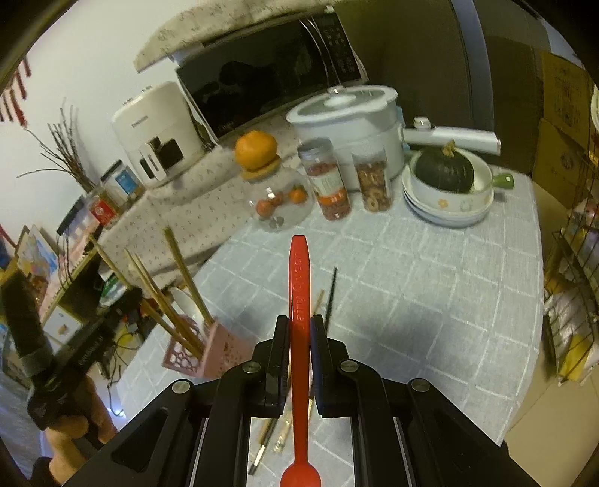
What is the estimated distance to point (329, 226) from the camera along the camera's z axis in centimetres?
42.1

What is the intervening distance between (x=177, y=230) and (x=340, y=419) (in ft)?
2.21

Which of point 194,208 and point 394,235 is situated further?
point 194,208

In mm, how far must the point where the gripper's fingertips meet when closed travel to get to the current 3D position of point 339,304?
196

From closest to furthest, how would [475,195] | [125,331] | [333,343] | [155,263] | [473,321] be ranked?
[333,343] → [473,321] → [475,195] → [155,263] → [125,331]

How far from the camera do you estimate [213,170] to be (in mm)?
580

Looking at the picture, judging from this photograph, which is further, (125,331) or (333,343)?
(125,331)

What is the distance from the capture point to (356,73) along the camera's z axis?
0.47 m

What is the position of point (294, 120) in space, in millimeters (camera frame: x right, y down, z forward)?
(-12, -264, 370)

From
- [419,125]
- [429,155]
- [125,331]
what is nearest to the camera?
[429,155]

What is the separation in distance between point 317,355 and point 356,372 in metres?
0.02

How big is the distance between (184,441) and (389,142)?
46.0 centimetres

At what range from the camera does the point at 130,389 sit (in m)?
0.34

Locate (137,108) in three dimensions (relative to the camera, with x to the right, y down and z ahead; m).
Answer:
(-0.435, -0.410, 0.389)

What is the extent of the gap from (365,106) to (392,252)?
0.24 meters

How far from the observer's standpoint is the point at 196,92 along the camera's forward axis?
0.39 metres

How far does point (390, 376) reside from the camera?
232 mm

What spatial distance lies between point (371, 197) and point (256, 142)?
22.4cm

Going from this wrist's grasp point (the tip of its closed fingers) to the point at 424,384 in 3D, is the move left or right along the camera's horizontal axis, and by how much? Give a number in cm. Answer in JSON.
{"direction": "right", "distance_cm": 4.2}

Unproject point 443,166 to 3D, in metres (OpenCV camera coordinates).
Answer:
(0.208, -0.141, 0.268)

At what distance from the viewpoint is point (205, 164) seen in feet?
1.87

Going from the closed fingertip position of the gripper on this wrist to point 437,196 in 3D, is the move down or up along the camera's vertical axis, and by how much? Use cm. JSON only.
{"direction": "up", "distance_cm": 13.5}

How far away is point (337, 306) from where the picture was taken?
0.32 meters

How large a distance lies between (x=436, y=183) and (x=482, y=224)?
0.12 m

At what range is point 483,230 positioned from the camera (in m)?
0.29

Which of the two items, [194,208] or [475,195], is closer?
[475,195]

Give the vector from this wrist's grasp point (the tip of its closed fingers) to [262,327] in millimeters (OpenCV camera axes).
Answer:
(-60, 60, 208)
